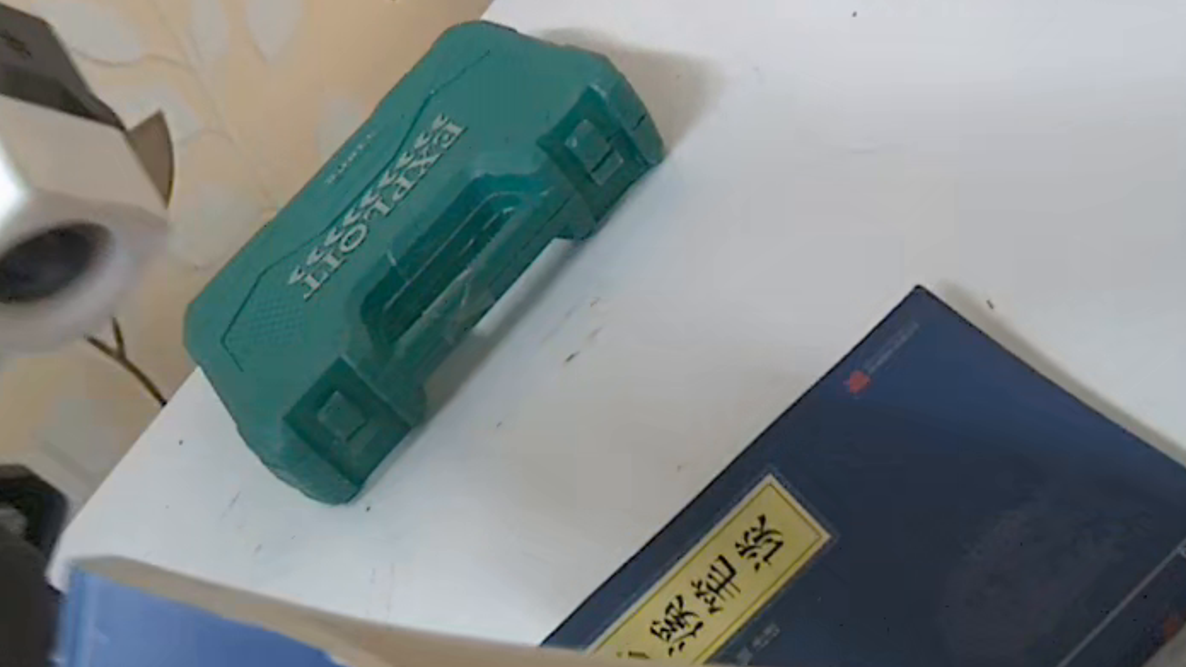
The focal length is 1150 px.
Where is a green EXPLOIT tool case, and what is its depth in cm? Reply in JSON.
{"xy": [505, 147], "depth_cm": 56.2}
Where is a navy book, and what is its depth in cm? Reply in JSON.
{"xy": [949, 531], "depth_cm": 34.1}
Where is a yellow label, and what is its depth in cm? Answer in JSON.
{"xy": [767, 538], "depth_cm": 37.7}
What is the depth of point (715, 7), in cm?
64.4
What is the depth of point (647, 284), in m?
0.524
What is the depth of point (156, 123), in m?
0.789
